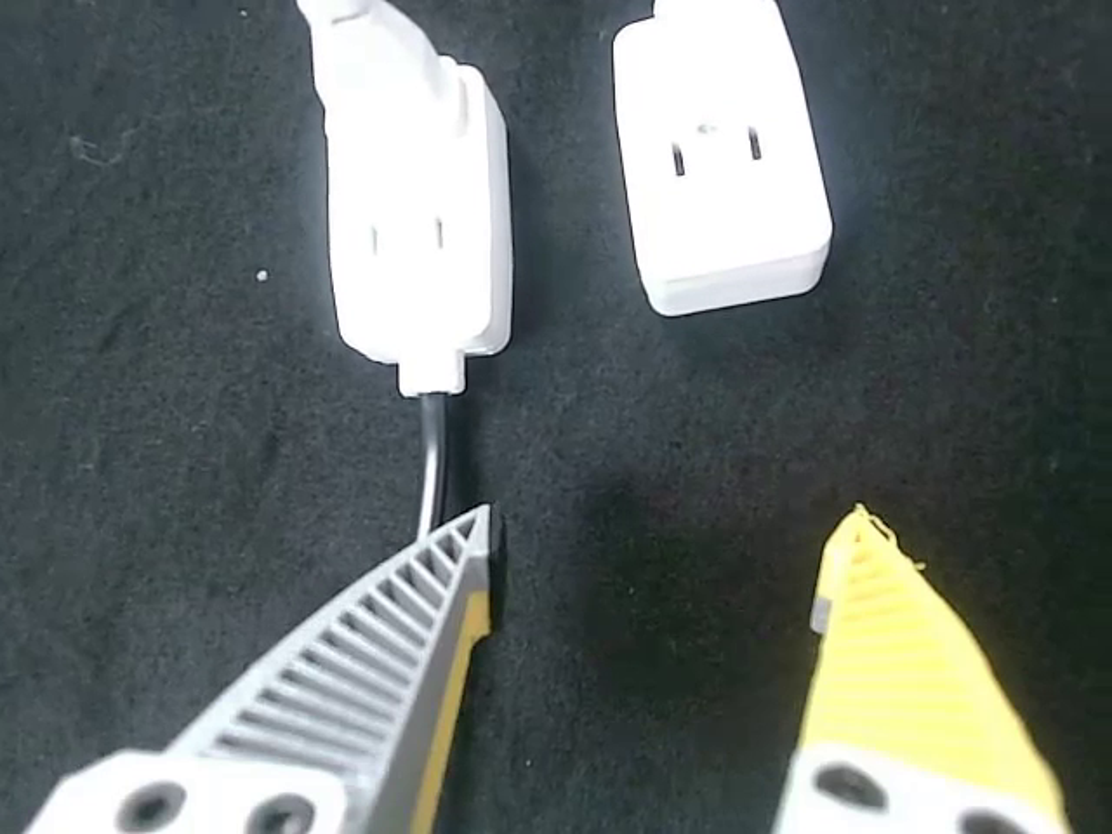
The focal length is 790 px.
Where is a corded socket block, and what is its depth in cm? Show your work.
Position in the image: (417, 225)
Edges: (327, 203), (508, 181)
Apparent size = √((508 − 327)² + (203 − 181)²) = 182 px
True size ≈ 3.2 cm
Distance from the camera = focal length × true size / apparent size = 790 × 3.2 / 182 = 13.9 cm
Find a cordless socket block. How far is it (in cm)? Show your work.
Position in the image: (723, 157)
Edges: (623, 165), (812, 136)
Apparent size = √((812 − 623)² + (165 − 136)²) = 191 px
True size ≈ 2.9 cm
Distance from the camera = focal length × true size / apparent size = 790 × 2.9 / 191 = 12.0 cm
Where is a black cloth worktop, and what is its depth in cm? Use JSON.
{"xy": [157, 398], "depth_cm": 16.1}
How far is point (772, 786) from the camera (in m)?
0.130
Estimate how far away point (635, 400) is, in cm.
14.3
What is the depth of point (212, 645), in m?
0.151
